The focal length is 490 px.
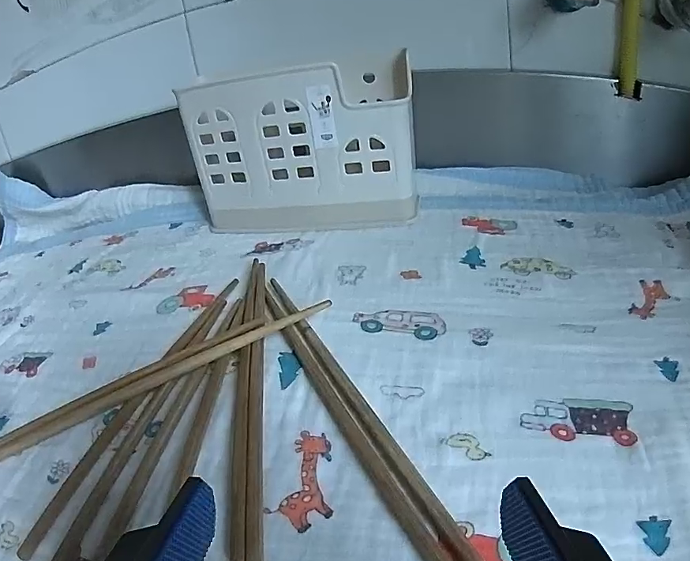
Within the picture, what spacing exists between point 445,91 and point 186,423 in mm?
382

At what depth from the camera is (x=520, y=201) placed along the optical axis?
1.391 feet

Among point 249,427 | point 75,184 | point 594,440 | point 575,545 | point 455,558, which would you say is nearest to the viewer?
point 575,545

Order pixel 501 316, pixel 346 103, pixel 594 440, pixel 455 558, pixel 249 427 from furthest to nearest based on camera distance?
pixel 346 103, pixel 501 316, pixel 249 427, pixel 594 440, pixel 455 558

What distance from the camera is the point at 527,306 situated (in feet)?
0.94

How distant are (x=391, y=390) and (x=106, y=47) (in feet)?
1.69

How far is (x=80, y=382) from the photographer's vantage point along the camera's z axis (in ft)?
0.93

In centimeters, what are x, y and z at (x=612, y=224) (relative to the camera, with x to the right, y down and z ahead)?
(22.7, -5.6, 37.1)

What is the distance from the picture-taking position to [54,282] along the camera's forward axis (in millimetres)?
424

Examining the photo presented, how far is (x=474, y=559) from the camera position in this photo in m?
0.15

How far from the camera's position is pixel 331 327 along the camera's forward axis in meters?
0.29

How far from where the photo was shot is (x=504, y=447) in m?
0.20

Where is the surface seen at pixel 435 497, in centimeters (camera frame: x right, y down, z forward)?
(3.7, 8.6, 17.9)

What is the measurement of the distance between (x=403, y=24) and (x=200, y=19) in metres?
0.21

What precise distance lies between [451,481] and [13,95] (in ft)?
2.28

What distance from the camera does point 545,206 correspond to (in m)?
0.41

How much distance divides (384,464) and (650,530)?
120 millimetres

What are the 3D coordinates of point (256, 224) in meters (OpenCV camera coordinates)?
(-0.078, -0.051, 0.429)

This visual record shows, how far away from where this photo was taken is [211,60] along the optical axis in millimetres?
484

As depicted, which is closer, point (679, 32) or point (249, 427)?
point (249, 427)

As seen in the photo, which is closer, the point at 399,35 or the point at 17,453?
the point at 17,453

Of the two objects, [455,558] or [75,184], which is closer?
[455,558]

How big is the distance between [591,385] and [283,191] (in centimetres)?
28.5
